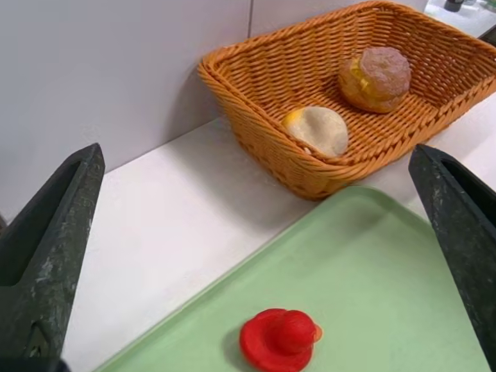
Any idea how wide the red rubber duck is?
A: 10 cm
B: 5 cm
B: 5 cm

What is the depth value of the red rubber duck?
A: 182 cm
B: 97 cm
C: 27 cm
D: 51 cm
C: 27 cm

